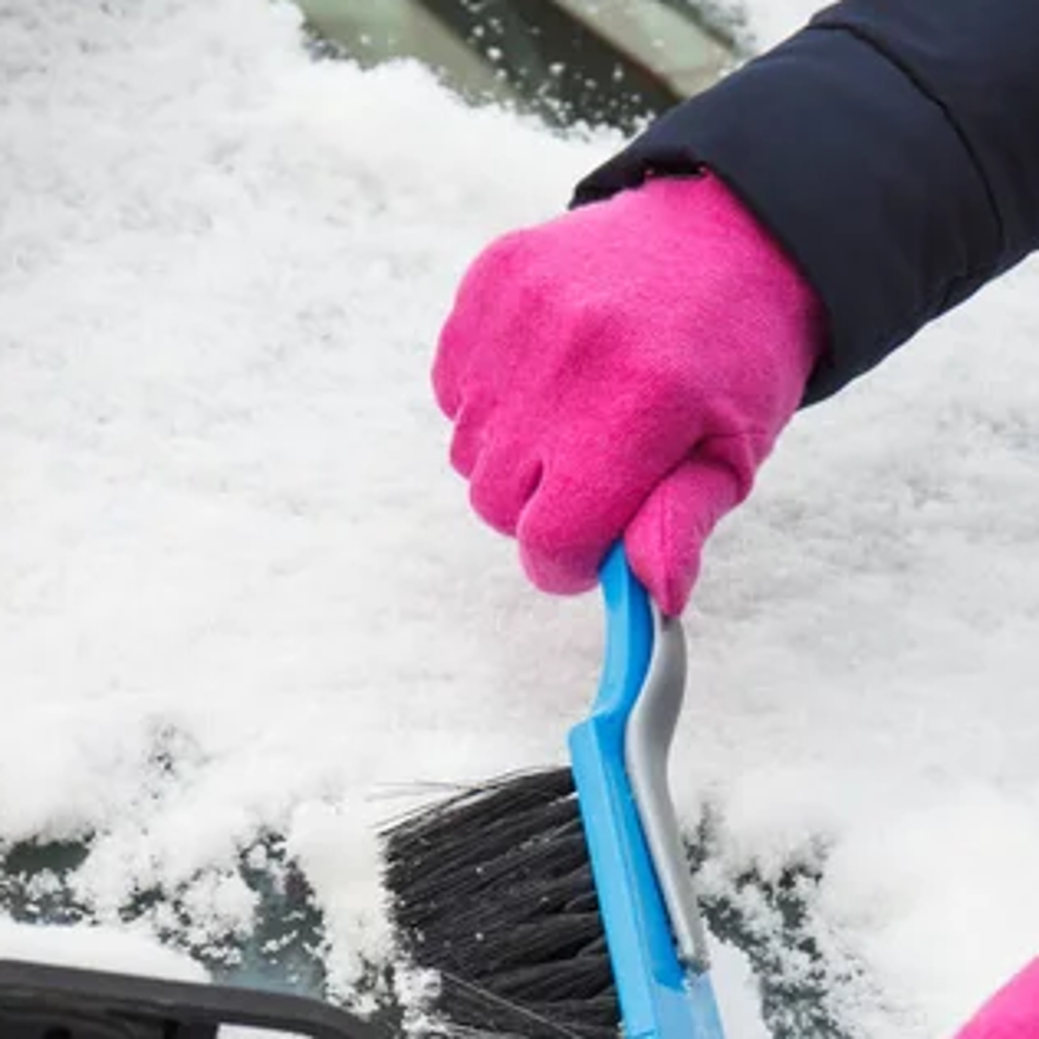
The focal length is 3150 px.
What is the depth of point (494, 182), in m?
1.40
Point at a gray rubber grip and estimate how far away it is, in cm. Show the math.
Position in the image: (659, 784)
Edges: (652, 606), (685, 968)
Apparent size = sqrt((685 - 652)**2 + (968 - 606)**2) = 364 px
Real size ~ 12.5 cm
Distance from the camera = focal length * real size / apparent size = 3150 * 12.5 / 364 = 108.2 cm
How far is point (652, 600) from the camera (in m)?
1.11
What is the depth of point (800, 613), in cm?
123.6
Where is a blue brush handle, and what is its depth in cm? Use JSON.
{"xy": [642, 902], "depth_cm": 105.7}
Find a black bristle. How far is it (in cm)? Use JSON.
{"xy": [511, 935], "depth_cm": 107.8}
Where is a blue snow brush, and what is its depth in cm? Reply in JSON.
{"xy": [577, 909], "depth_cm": 108.4}
